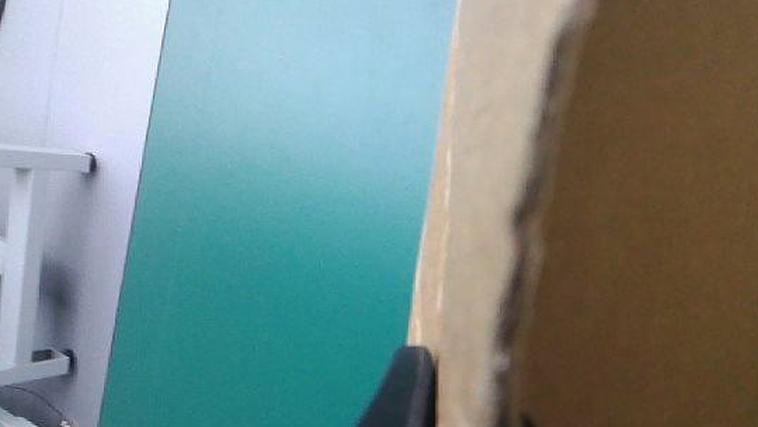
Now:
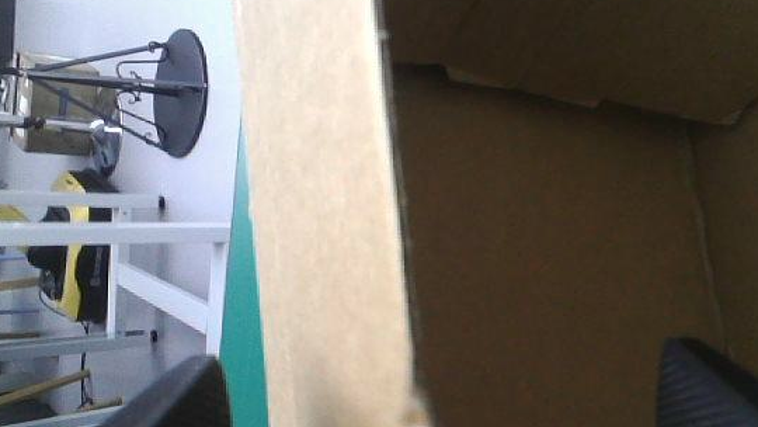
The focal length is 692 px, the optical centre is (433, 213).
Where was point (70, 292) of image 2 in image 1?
out of view
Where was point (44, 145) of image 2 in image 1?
out of view
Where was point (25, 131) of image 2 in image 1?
out of view
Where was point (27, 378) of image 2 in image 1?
out of view
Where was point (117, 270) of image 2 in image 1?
out of view
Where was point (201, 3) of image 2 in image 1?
out of view
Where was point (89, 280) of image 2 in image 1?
out of view
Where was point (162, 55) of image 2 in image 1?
out of view
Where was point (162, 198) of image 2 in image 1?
out of view
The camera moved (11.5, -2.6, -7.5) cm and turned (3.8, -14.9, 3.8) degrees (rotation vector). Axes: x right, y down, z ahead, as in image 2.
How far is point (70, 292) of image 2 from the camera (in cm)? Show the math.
Match in image 1: out of view, so can't triangulate
Estimated depth ≈ 383.8 cm
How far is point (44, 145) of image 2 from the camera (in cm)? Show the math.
Match in image 1: out of view, so can't triangulate
Estimated depth ≈ 419.3 cm
